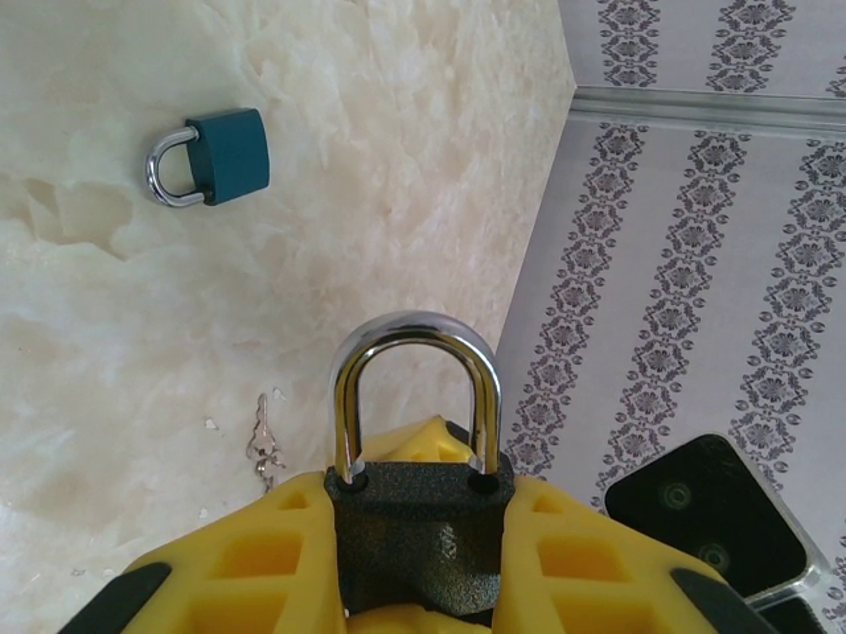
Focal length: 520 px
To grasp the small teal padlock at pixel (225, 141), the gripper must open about 36 mm.
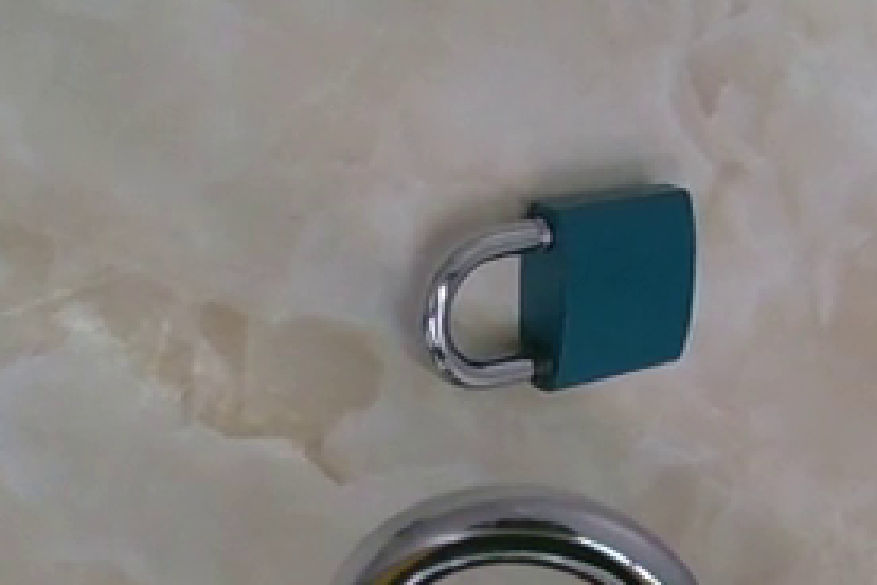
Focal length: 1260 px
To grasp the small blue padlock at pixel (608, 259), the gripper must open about 36 mm.
